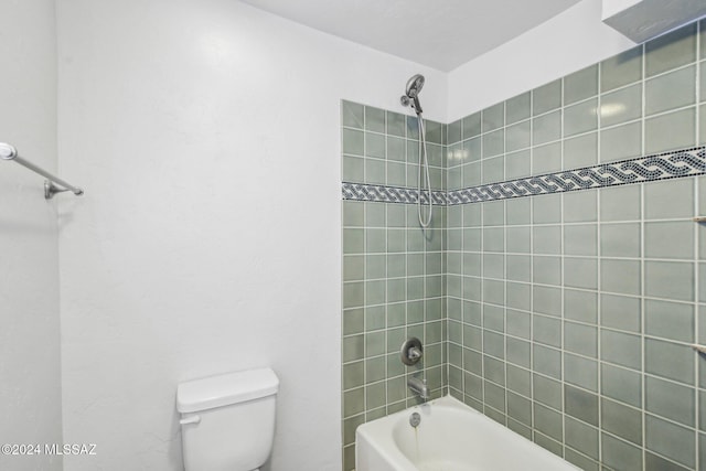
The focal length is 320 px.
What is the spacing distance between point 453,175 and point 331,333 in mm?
1198

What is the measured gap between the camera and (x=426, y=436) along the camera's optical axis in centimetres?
181

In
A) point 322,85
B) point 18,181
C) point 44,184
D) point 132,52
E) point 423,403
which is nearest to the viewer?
point 18,181

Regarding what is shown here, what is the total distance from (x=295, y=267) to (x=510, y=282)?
1115 millimetres

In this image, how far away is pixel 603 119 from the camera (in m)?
1.30

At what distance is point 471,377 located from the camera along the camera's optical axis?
1883 mm

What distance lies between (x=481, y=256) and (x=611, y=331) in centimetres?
68

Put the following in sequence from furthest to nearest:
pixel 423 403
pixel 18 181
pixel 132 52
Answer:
1. pixel 423 403
2. pixel 132 52
3. pixel 18 181

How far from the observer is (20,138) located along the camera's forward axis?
2.82 ft

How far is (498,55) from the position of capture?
1.74m

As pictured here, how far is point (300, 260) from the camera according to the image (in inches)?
61.7

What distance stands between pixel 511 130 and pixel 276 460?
200 cm

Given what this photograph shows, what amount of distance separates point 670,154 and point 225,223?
1708 millimetres

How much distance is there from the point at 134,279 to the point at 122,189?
1.15ft

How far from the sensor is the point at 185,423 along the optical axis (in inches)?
46.2

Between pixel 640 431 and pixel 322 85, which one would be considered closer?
pixel 640 431

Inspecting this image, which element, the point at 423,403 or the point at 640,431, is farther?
the point at 423,403

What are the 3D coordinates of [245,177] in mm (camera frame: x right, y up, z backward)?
(-482, 262, -1432)

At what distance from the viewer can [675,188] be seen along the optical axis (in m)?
1.11

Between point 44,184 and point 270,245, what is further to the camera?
point 270,245

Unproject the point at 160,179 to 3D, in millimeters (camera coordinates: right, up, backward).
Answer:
(-770, 225, -1277)

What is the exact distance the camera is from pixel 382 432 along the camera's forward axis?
164 cm

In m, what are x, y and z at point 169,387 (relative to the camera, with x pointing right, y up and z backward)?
(-0.74, -0.61, -1.29)
